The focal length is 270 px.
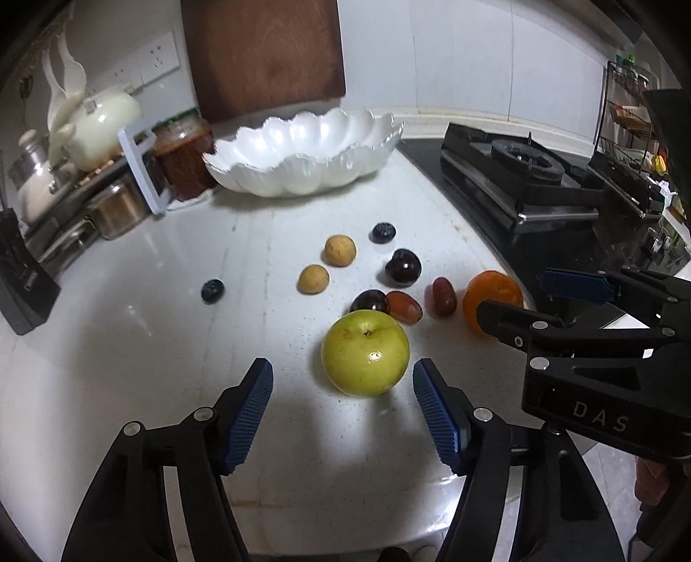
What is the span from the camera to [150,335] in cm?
19.3

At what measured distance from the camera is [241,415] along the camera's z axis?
7.5 cm

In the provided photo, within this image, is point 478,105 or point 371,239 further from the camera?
point 478,105

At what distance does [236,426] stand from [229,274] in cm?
18.7

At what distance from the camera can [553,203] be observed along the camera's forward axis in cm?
22.1

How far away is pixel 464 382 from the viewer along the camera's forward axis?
14.7 centimetres

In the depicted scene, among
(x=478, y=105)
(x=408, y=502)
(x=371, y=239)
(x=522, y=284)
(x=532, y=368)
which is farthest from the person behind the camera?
(x=478, y=105)

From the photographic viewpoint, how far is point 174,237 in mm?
297

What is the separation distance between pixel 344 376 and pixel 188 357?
13.1 centimetres

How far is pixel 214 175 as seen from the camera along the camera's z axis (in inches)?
10.53

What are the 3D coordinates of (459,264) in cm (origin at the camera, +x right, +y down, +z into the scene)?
(10.1, -2.5, 21.2)

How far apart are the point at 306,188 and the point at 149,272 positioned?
211 millimetres

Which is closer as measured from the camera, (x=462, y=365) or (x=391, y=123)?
(x=462, y=365)

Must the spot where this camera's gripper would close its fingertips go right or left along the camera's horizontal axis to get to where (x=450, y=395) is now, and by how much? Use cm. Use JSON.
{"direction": "right", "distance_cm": 3.8}

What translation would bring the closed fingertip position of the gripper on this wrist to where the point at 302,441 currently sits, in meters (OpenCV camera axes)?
(-0.023, 0.050, 0.004)

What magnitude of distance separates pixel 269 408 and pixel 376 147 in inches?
10.48

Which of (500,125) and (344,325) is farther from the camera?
(500,125)

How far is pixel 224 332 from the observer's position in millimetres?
190

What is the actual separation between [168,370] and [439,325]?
8.16 inches

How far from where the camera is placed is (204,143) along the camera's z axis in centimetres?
31.4

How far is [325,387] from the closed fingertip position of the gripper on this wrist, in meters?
0.035

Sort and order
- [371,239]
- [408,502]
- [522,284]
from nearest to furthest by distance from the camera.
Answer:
[408,502] → [522,284] → [371,239]

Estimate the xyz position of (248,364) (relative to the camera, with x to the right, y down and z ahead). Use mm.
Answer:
(-65, 49, 170)

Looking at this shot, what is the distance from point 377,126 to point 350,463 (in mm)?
433

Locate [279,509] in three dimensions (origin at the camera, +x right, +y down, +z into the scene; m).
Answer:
(-0.035, 0.118, 0.107)

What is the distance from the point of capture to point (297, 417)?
0.144 m

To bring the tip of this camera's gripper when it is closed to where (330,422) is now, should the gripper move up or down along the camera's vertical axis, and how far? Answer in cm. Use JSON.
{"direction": "down", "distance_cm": 4.0}
